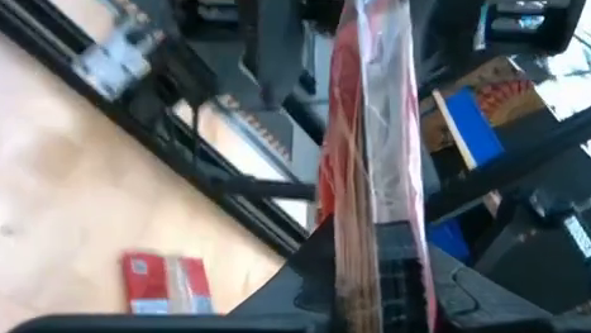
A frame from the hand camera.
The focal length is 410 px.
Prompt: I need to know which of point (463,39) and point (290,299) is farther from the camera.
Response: Point (463,39) is farther.

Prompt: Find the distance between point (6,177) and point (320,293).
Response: Looks like 396 millimeters.

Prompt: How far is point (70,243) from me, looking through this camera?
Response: I'd say 383 millimeters.

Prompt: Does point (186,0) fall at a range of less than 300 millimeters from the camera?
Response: Yes.

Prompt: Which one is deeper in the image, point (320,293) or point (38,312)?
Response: It's point (38,312).

